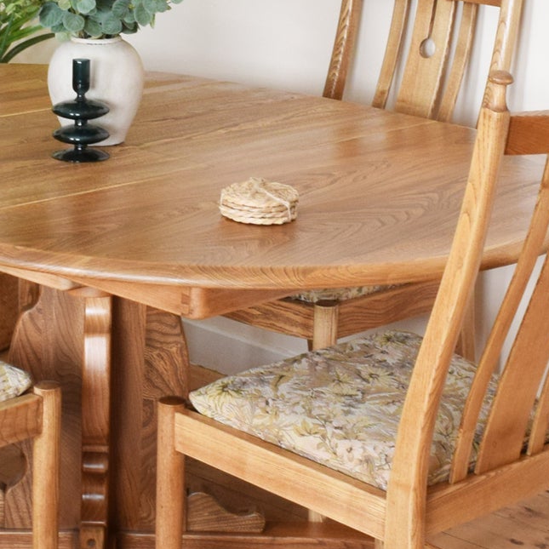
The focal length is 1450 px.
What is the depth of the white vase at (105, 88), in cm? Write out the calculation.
Edge pixels: (102, 38), (102, 147)
Real size ~ 16.9 cm
Size in pixels = 147 - 38 = 109 px
Distance = focal length * real size / size in pixels = 1450 * 16.9 / 109 = 224.8 cm
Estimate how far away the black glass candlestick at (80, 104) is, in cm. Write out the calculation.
Edge pixels: (81, 59), (80, 162)
Real size ~ 15.8 cm
Size in pixels = sqrt((81 - 80)**2 + (162 - 59)**2) = 103 px
Distance = focal length * real size / size in pixels = 1450 * 15.8 / 103 = 222.4 cm
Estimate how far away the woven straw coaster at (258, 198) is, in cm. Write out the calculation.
Edge pixels: (219, 196), (297, 206)
Real size ~ 10.3 cm
Size in pixels = sqrt((297 - 219)**2 + (206 - 196)**2) = 79 px
Distance = focal length * real size / size in pixels = 1450 * 10.3 / 79 = 189.1 cm
